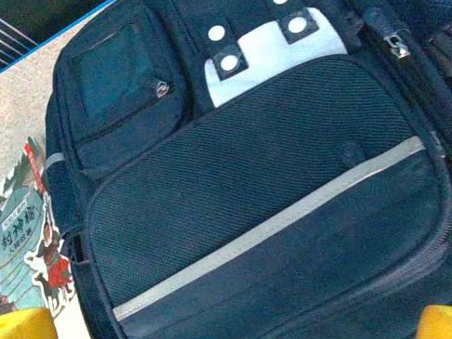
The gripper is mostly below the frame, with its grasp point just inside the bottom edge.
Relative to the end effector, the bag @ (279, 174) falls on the right.
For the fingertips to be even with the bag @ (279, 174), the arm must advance 15.4 centimetres.
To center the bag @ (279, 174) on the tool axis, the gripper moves 3.0 centimetres right and 2.4 centimetres down.
